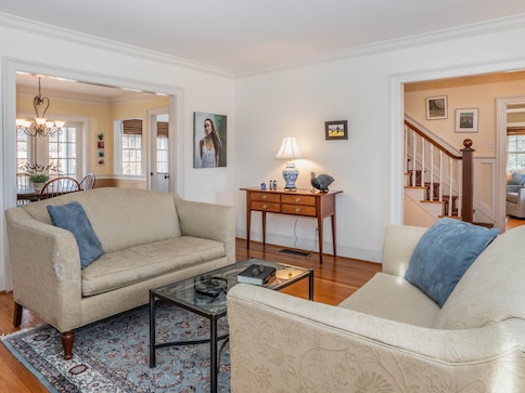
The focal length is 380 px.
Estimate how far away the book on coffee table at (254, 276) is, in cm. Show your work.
Edges: (238, 273), (275, 277)
Physical size ≈ 22.4 cm
Apparent size = √((275 - 238)² + (277 - 273)²) = 37 px
Depth = focal length × physical size / apparent size = 380 × 22.4 / 37 = 230.1 cm
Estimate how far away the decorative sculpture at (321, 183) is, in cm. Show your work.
Edges: (310, 180), (334, 180)
Physical size ≈ 27.8 cm
Apparent size = 334 - 310 = 24 px
Depth = focal length × physical size / apparent size = 380 × 27.8 / 24 = 440.2 cm
